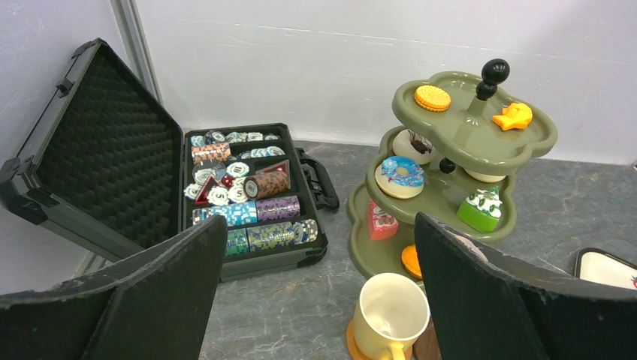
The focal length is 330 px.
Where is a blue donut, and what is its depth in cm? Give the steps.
Pixel: (412, 180)
Edges: (381, 171), (423, 171)
Apparent size = 423 - 381 = 42 px
Physical size ~ 6.0 cm
Depth = focal length * physical size / apparent size = 330 * 6.0 / 42 = 47.1 cm
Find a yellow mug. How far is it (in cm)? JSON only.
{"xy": [392, 305], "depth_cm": 40.1}
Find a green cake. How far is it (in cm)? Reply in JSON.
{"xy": [478, 211], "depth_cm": 41.7}
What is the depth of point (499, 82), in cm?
37.0
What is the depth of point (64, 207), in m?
0.306
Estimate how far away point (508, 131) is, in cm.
40.4
